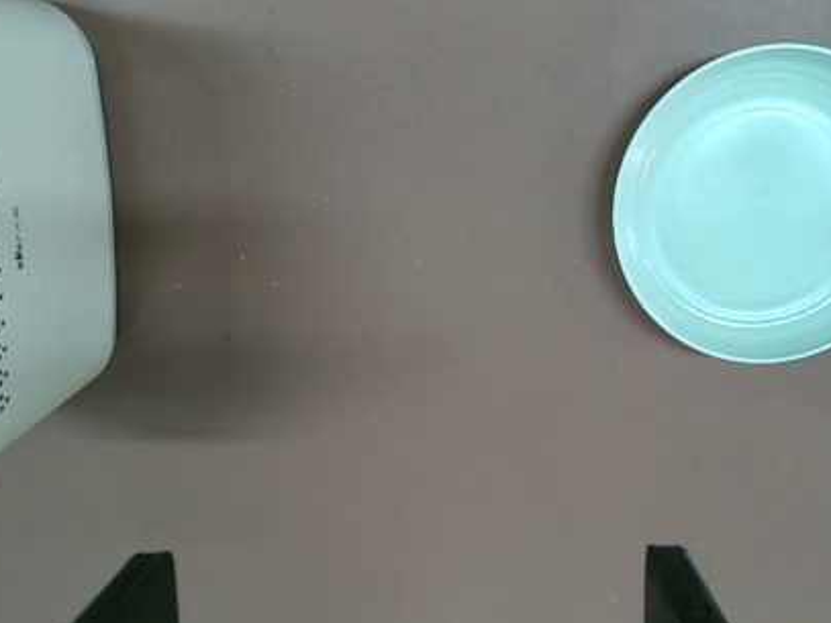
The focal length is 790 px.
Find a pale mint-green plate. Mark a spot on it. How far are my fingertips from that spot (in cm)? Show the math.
Where the fingertips would meet: pixel (416, 567), depth ≈ 16.4 cm
Pale mint-green plate: pixel (774, 197), depth ≈ 50.1 cm
Ahead = object depth - fingertip depth = 50.1 - 16.4 = 33.7 cm
Right of the fingertips ≈ 20.7 cm
Down from the fingertips ≈ -10.7 cm
Distance = √(ahead² + right² + down²) = √(33.7² + 20.7² + (-10.7)²) = 41.0 cm
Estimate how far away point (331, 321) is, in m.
0.528
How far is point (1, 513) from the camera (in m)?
0.561
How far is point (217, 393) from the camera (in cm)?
54.0
